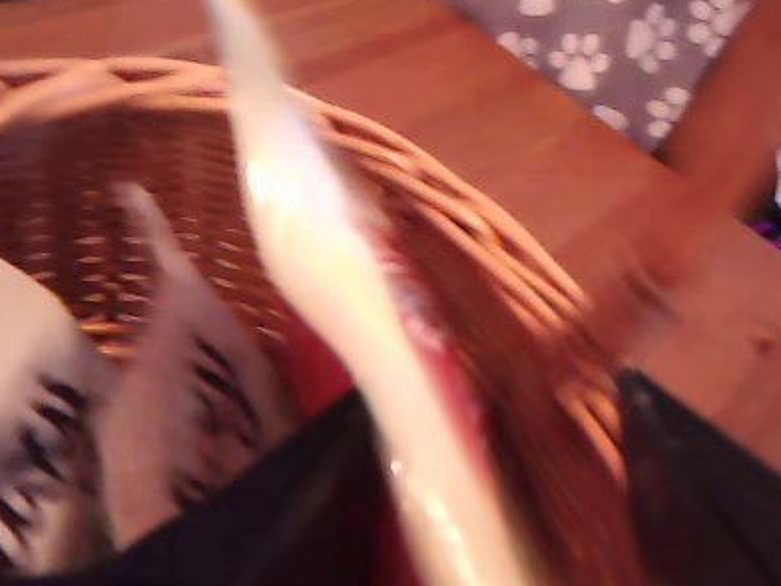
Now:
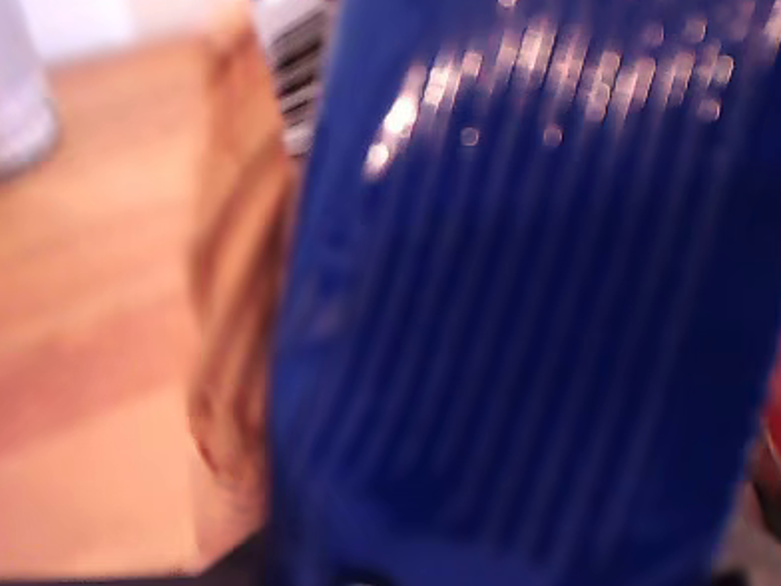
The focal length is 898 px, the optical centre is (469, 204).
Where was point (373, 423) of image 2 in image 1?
moved
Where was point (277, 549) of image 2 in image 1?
on the gripper
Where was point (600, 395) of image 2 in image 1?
moved
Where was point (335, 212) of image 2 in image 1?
moved
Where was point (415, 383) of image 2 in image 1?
moved
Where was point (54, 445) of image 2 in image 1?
out of view
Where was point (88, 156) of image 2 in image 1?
out of view
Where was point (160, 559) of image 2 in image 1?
out of view
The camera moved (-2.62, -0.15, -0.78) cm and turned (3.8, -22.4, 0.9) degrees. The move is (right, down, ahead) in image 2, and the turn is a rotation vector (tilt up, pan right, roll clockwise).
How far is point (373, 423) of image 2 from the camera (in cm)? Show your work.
In image 1: it moved, so can't triangulate
Estimated depth: about 6.4 cm
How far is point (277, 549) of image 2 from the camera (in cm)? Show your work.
In image 1: it moves with the camera, so can't triangulate
Estimated depth: about 6.8 cm
